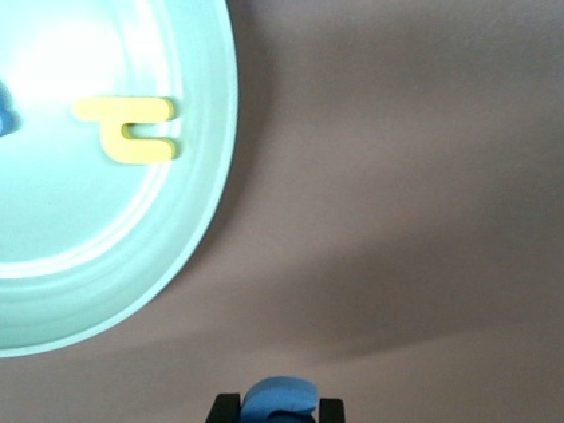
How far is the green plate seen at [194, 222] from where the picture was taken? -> 0.184 m
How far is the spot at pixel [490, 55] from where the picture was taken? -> 0.190 m
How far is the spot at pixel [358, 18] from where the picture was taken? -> 0.188 m
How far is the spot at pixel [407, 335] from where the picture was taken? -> 0.222 m
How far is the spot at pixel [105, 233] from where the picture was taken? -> 0.206 m
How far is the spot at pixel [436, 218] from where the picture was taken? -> 0.207 m
